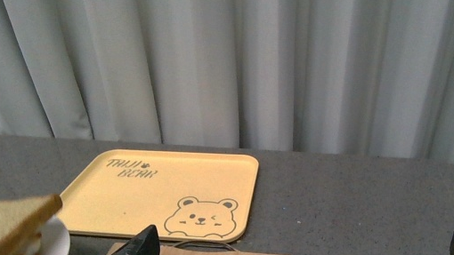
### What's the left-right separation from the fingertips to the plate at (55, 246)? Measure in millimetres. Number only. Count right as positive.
-251

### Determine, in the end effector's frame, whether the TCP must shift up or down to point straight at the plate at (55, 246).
down

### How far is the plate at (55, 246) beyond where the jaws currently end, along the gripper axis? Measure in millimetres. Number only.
217

